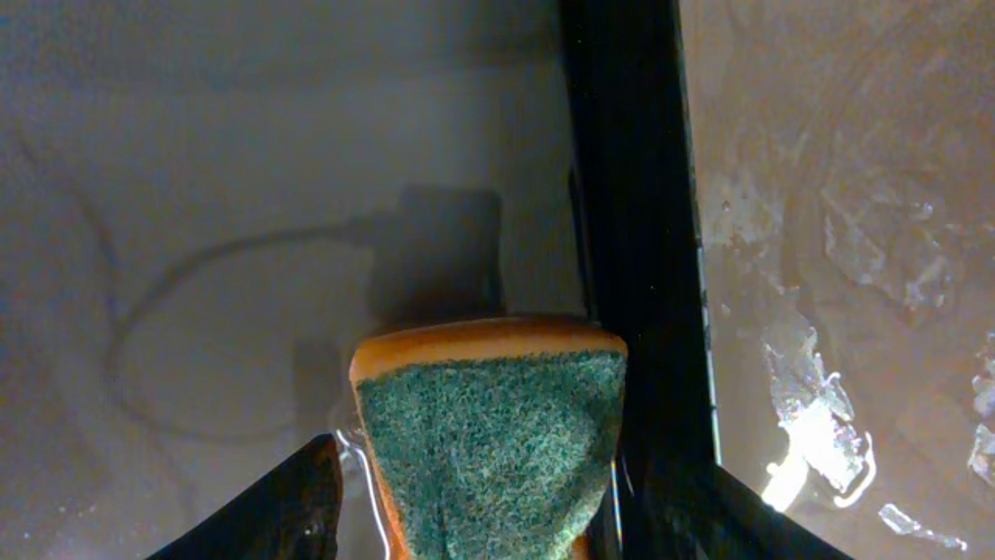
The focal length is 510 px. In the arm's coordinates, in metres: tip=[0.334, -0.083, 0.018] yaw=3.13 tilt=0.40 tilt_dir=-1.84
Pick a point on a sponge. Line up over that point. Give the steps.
Sponge: pixel (488, 395)
Spot straight below the gripper: (493, 459)
Gap right in the image ≈ -0.001 m
Gap up in the image ≈ 0.014 m
Image right, in the arm's axes = (cos(yaw), sin(yaw)) = (cos(3.13), sin(3.13)) = (-1.000, 0.012)
Image up, in the arm's axes = (-sin(yaw), cos(yaw)) = (-0.012, -1.000)
Move = gap right · image right + gap up · image up = -0.001 · (-1.000, 0.012) + 0.014 · (-0.012, -1.000) = (0.001, -0.014) m
Goal = tip + move = (0.334, -0.083) + (0.001, -0.014) = (0.335, -0.097) m
Length of the move = √(0.001² + (-0.014)²) = 0.014 m
Lined up already (within 0.02 m)? 0.014 < 0.02, so yes
